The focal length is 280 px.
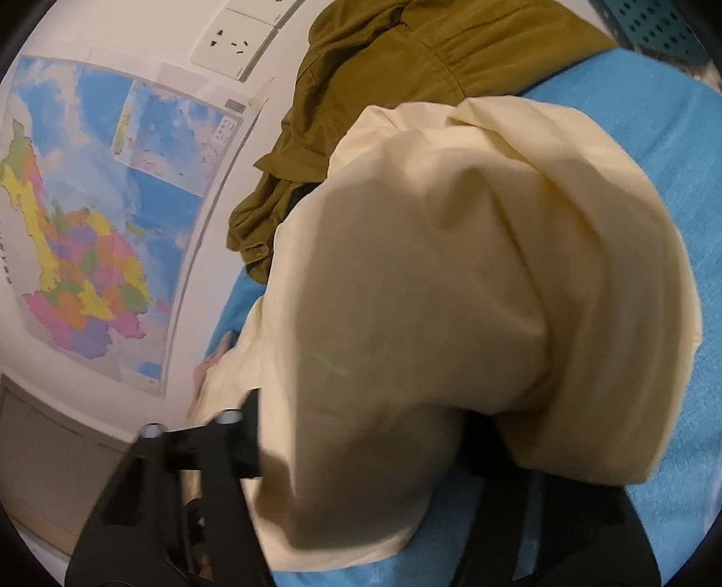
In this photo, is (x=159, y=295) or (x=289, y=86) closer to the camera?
(x=289, y=86)

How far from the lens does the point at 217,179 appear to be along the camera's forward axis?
1.065 feet

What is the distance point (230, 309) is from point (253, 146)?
298 millimetres

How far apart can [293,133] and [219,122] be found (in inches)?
5.67

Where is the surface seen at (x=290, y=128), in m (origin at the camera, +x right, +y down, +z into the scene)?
(-0.070, -0.155, 0.226)

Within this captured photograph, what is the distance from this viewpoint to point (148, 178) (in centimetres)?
28.8

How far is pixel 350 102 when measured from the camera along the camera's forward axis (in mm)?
178

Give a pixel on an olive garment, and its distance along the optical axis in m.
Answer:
(383,90), 0.157 m

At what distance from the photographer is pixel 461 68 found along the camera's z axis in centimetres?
12.2

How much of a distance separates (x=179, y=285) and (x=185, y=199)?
6.91 inches

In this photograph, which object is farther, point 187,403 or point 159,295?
point 187,403

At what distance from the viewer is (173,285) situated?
1.399 feet

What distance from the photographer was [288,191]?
0.255m

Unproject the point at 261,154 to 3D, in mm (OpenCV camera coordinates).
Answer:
(-134, -179, 315)

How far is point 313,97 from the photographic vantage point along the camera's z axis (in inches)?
7.42

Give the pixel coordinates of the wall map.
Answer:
(90, 225)

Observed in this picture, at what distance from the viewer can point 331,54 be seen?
0.533 feet

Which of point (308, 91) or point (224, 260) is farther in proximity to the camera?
point (224, 260)

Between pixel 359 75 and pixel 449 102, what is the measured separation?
0.275 ft
